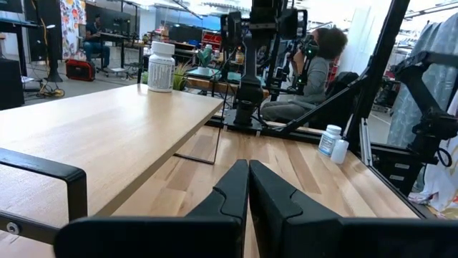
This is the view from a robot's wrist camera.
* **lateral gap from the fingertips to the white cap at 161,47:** Left 14 centimetres
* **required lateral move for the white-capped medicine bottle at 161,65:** Left
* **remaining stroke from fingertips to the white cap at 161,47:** 36 centimetres
